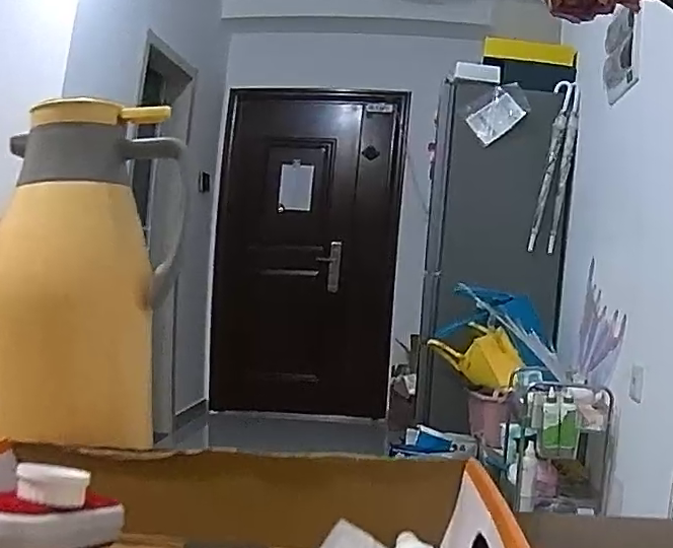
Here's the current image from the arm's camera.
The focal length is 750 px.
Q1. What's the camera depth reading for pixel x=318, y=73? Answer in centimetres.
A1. 491

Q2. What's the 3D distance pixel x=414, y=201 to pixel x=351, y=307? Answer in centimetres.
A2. 78

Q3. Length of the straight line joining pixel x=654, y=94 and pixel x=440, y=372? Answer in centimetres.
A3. 155

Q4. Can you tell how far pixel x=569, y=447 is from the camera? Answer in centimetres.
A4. 187

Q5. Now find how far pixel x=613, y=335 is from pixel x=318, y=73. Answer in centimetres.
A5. 335

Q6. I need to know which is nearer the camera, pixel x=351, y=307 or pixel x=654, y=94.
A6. pixel x=654, y=94

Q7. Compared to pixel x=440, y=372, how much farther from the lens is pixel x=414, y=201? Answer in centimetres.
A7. 175

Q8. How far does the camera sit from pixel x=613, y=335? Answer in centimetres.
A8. 207

